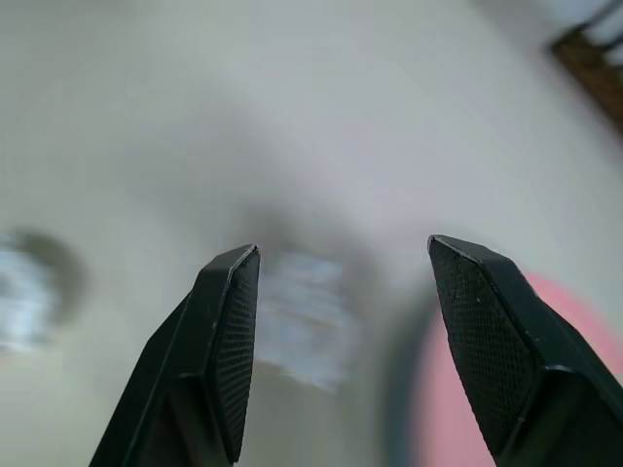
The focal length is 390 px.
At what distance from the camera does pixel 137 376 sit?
0.197 ft

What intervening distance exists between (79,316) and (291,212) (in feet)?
0.349

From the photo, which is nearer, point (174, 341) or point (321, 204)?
point (174, 341)

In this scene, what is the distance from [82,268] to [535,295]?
0.478 ft

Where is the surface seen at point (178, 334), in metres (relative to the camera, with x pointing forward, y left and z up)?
(0.064, 0.022, -0.017)

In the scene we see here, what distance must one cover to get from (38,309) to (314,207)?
13.3 centimetres

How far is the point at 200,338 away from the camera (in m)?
0.063

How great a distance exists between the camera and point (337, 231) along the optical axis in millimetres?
210

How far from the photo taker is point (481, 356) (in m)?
0.073

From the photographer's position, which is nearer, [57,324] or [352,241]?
[57,324]

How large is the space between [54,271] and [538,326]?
0.150m

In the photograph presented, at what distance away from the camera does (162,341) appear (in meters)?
0.064

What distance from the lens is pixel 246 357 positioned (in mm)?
79

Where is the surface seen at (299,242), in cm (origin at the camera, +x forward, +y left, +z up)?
(19.4, 0.4, -0.6)

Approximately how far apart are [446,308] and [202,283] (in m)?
0.057

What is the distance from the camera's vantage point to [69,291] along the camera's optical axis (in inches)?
5.40

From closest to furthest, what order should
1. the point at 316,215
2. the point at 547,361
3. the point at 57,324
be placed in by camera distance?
the point at 547,361
the point at 57,324
the point at 316,215

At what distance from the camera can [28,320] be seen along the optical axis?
0.119 meters

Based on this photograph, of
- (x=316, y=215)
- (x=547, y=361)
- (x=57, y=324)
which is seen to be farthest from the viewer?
(x=316, y=215)

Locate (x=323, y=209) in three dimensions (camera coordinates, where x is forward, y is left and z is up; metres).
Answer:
(0.213, -0.009, 0.012)

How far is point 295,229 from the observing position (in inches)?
7.79

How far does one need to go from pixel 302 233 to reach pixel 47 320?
114 millimetres
